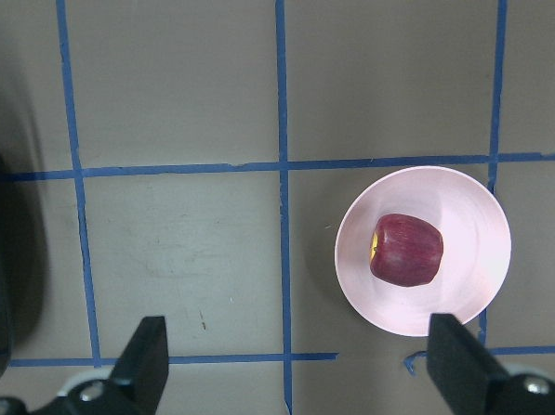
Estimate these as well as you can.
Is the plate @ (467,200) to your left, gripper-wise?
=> No
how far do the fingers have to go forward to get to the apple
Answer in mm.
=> Approx. 278 mm
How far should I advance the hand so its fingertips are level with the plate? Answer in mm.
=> Approx. 345 mm
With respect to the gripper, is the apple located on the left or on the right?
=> Right
